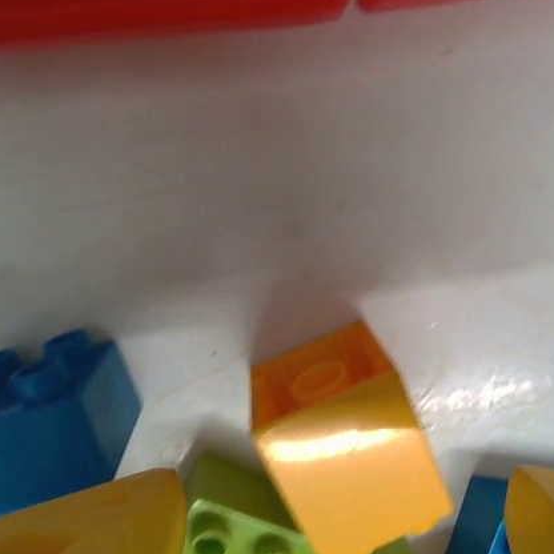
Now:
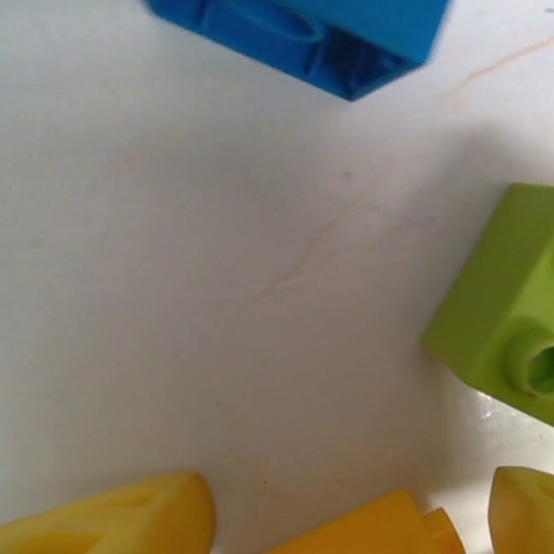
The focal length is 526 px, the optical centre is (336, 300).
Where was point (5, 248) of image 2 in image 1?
out of view
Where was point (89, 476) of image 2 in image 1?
out of view
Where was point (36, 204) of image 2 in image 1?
out of view
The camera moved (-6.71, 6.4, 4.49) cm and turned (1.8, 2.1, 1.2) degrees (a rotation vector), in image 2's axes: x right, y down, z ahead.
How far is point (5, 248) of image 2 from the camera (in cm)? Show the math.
Same point in image 1: out of view, so can't triangulate
Depth by eye ≈ 7.4 cm
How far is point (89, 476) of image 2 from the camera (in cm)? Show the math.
Same point in image 1: out of view, so can't triangulate
Depth by eye ≈ 8.5 cm
